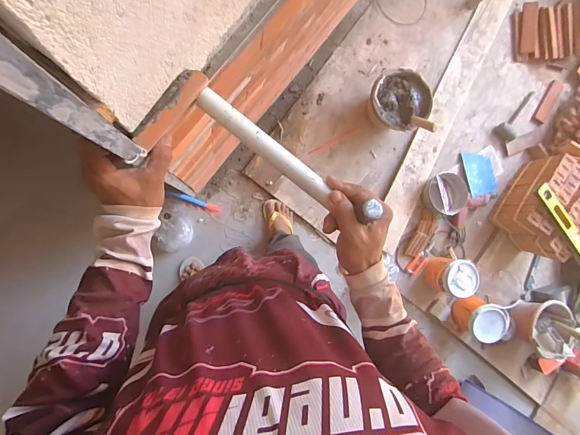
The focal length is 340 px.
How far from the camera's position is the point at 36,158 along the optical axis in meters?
1.546

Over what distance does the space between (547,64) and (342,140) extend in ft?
3.631

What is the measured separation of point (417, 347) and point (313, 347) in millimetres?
185

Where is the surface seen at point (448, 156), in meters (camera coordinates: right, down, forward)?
(0.733, -0.280, 1.567)

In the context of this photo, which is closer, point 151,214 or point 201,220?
point 151,214

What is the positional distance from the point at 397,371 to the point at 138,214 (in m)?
0.371

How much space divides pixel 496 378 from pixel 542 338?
33.6cm

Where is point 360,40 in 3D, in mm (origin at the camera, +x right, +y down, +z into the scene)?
(308, -770, 1481)

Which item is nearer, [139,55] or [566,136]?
[139,55]

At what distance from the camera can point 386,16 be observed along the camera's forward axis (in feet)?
4.867

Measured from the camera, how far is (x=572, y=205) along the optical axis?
1.426 m

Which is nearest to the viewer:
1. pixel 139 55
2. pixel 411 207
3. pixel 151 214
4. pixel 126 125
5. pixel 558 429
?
pixel 139 55

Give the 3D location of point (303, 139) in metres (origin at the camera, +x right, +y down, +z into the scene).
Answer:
(0.058, -0.331, 1.453)

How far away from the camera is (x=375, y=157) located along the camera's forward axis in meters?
1.495

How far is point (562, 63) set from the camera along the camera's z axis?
64.19 inches

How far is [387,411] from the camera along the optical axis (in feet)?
0.776

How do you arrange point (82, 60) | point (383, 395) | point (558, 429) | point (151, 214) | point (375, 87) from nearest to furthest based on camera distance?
point (82, 60) < point (383, 395) < point (151, 214) < point (375, 87) < point (558, 429)

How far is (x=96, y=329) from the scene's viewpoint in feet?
1.213

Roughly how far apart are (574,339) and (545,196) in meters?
0.649

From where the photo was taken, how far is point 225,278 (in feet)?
1.681

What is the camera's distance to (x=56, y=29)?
7.52 inches

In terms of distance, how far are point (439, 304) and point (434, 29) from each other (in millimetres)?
1246

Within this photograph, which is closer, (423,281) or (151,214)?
(151,214)
